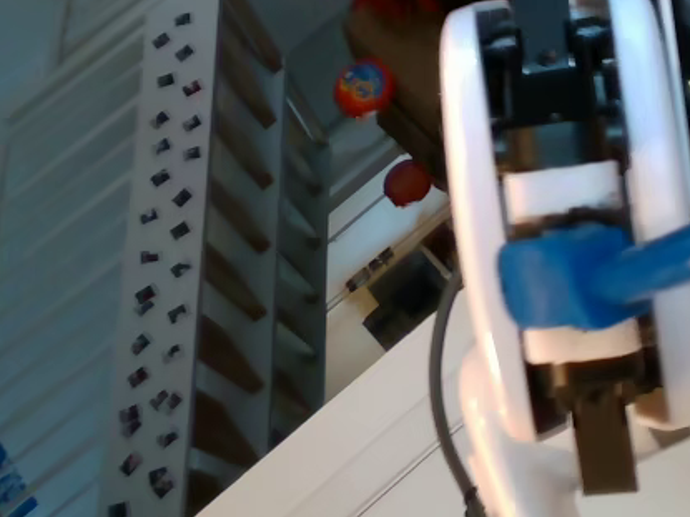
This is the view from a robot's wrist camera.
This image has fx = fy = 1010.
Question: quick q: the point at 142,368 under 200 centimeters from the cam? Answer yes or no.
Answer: no

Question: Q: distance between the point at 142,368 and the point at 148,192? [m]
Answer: I'd say 0.659 meters.

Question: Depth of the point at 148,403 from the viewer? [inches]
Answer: About 117.8 inches from the camera.

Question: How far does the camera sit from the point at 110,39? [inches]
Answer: The camera is 152.9 inches from the point at 110,39.

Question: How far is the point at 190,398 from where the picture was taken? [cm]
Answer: Maybe 296.3 centimeters.

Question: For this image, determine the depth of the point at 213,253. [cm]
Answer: It's 337.8 centimeters away.

